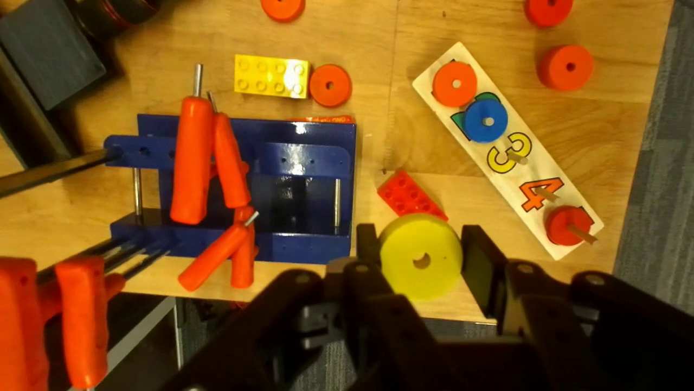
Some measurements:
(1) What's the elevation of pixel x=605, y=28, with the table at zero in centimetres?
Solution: It's 0.0 cm up.
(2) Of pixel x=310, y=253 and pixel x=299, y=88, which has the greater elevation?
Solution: It's pixel x=310, y=253.
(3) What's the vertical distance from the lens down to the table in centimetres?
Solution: The camera is at 37.1 cm.
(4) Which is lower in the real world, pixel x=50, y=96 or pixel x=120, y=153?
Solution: It's pixel x=50, y=96.
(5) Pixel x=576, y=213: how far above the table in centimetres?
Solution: It's 2.0 cm up.
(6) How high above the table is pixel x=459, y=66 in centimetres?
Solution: Its height is 2.2 cm.
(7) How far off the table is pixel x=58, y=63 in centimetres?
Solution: Its height is 2.9 cm.
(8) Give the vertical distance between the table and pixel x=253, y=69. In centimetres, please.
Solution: It's 1.9 cm up.
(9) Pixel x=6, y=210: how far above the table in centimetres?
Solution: Its height is 0.0 cm.
